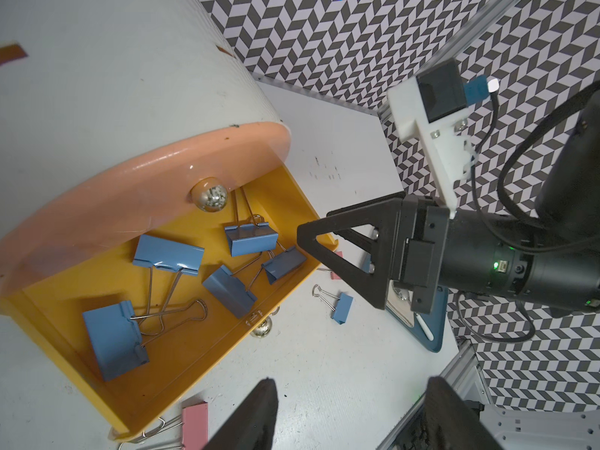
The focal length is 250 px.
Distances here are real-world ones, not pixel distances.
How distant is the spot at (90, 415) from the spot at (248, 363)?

About 16.1 cm

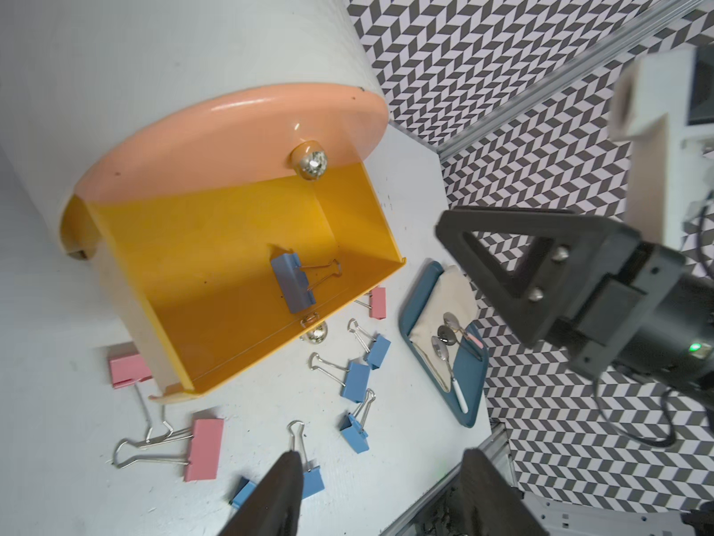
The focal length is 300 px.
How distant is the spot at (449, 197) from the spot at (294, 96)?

About 78.5 cm

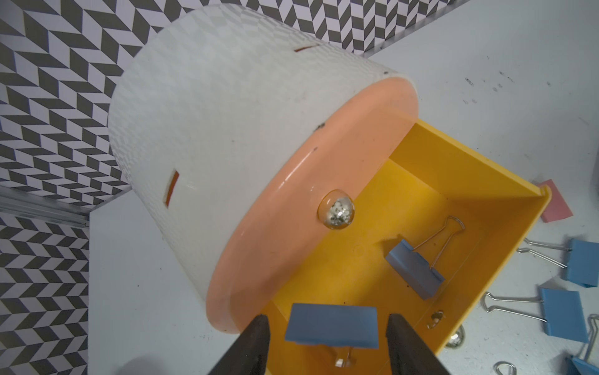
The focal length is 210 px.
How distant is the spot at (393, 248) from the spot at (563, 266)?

About 23.7 cm

